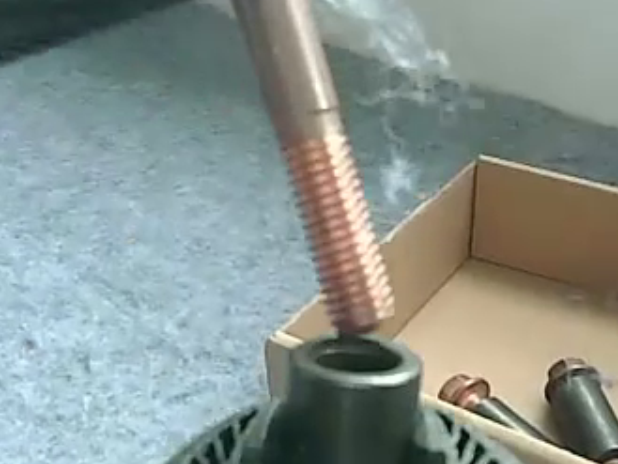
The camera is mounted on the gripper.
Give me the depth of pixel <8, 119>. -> About 55.3 cm from the camera.
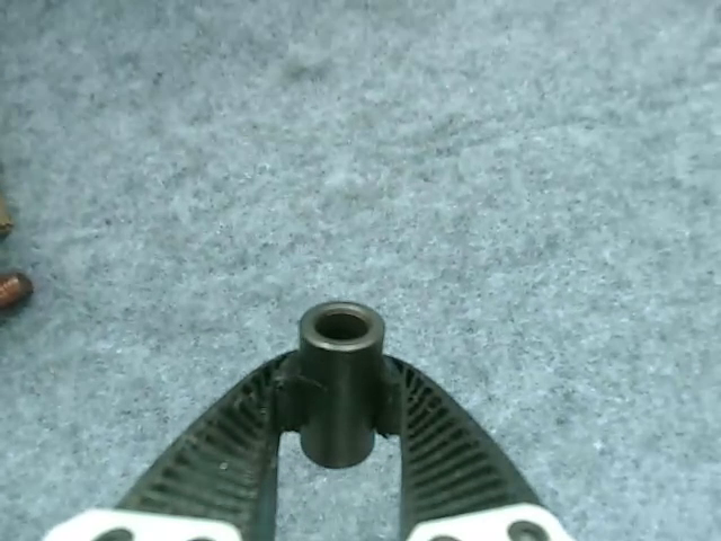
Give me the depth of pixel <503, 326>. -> About 16.3 cm from the camera.
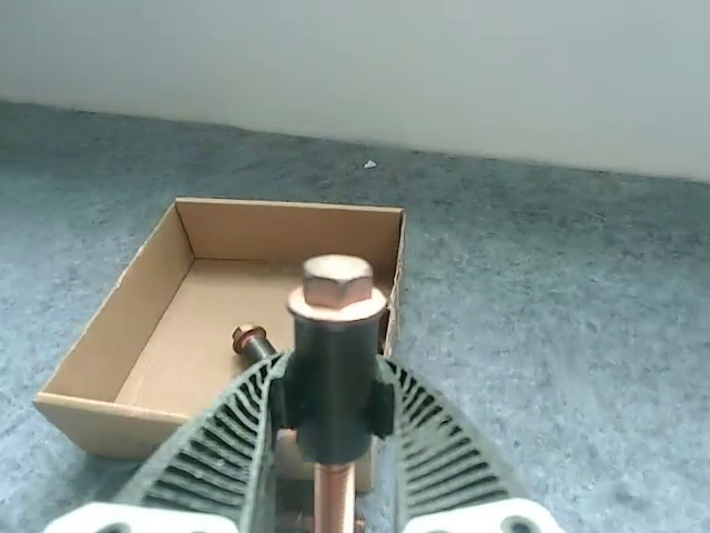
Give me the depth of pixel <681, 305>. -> About 30.1 cm from the camera.
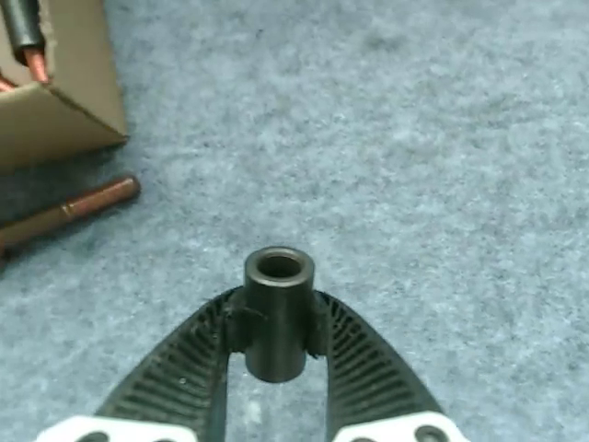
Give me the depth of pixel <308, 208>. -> About 16.8 cm from the camera.
